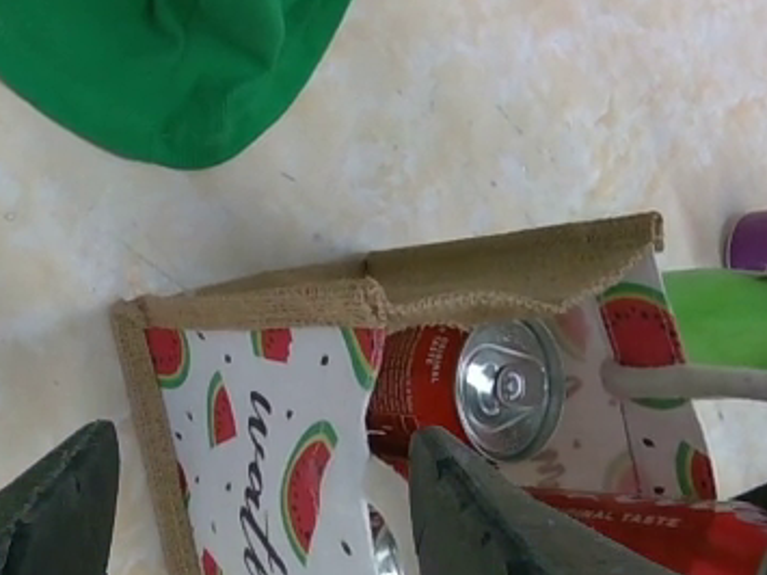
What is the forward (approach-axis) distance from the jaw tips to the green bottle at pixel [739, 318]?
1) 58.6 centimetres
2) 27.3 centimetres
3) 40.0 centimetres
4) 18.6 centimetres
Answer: 4
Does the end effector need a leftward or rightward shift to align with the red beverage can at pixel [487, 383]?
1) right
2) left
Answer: 1
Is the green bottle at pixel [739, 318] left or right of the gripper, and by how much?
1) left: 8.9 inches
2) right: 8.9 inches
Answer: 2
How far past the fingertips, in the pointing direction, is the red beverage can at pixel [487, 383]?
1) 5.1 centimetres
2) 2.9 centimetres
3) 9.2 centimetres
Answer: 3
